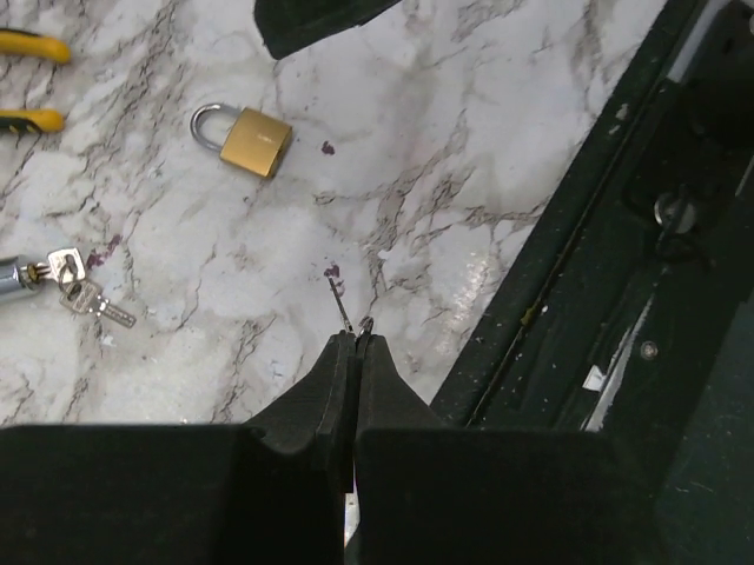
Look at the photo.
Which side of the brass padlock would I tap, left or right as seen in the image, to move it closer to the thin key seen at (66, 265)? Right.
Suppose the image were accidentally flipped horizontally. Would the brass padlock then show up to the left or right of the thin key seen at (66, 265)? Left.
